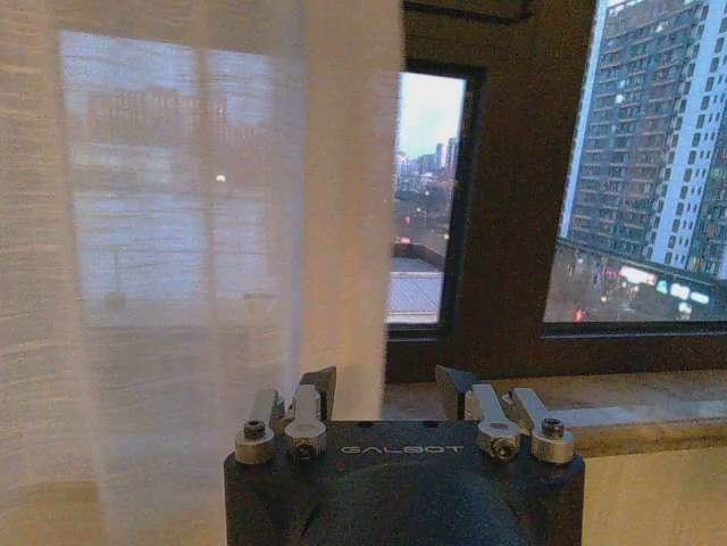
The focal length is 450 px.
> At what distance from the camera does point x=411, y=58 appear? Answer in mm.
About 498 millimetres.
